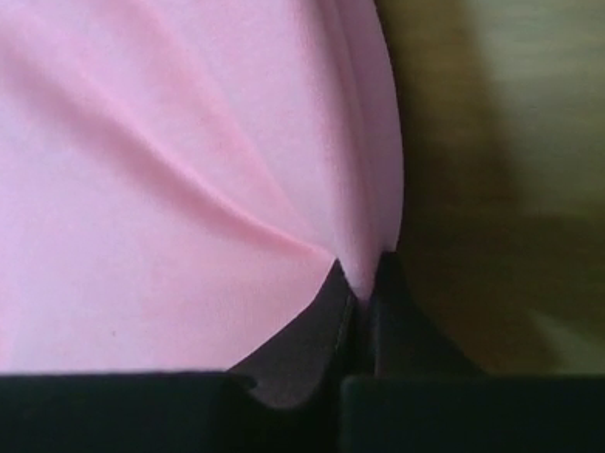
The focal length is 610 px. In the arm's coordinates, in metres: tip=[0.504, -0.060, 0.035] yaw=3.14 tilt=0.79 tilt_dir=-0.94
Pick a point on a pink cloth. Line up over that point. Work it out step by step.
Pink cloth: pixel (147, 135)
Spot straight below the gripper: (402, 246)
Error right in the image ≈ -0.086 m
Error up in the image ≈ 0.025 m
Image right, in the arm's axes = (cos(yaw), sin(yaw)) = (cos(3.14), sin(3.14)) = (-1.000, 0.002)
Image up, in the arm's axes = (-sin(yaw), cos(yaw)) = (-0.002, -1.000)
Move = error right · image right + error up · image up = -0.086 · (-1.000, 0.002) + 0.025 · (-0.002, -1.000) = (0.086, -0.025) m
Goal = tip + move = (0.504, -0.060) + (0.086, -0.025) = (0.590, -0.085) m
Distance to move = √(0.086² + (-0.025)²) = 0.090 m
Lined up to begin with (within 0.02 m)? 0.090 ≥ 0.02, so no
